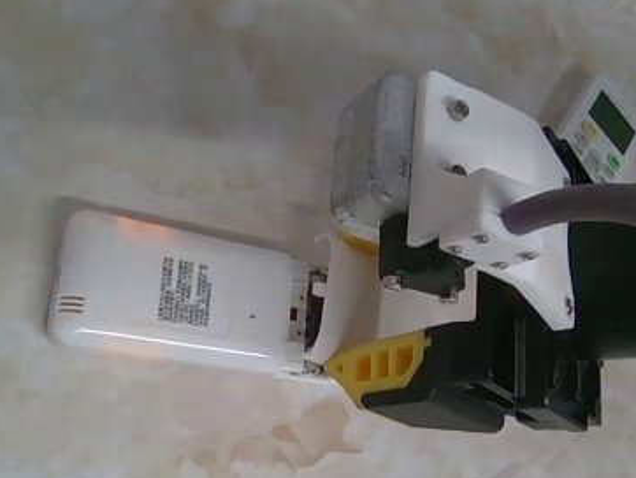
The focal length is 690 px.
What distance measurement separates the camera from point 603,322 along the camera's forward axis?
211 millimetres

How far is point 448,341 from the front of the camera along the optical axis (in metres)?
0.219

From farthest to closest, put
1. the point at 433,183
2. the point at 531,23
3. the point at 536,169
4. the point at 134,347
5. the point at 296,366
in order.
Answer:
the point at 531,23 > the point at 296,366 > the point at 134,347 > the point at 536,169 > the point at 433,183

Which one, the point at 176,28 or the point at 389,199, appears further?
the point at 176,28

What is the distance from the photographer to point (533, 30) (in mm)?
461

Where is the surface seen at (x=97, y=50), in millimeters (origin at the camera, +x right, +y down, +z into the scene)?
(-95, -81, 304)

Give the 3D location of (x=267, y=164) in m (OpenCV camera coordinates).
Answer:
(-0.023, -0.035, 0.330)

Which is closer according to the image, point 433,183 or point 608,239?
point 433,183

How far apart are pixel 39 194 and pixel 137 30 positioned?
0.300 feet

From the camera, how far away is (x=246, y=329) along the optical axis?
0.281 metres

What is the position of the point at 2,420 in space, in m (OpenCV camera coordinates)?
(-0.113, 0.065, 0.242)

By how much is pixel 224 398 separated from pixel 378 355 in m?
0.074

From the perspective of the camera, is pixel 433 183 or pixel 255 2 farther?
pixel 255 2

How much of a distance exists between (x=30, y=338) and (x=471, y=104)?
178 mm

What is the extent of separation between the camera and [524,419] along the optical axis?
0.725ft

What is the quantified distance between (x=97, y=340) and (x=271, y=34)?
0.593ft

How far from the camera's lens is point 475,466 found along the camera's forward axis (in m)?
0.338

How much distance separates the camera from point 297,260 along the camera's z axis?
305 millimetres

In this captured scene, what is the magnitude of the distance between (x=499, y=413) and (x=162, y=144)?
0.589ft

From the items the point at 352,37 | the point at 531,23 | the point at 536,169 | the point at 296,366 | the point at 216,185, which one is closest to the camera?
the point at 536,169

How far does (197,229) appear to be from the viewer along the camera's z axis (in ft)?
0.992

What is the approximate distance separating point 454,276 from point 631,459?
0.279 metres

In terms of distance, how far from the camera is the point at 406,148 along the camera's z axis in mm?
181
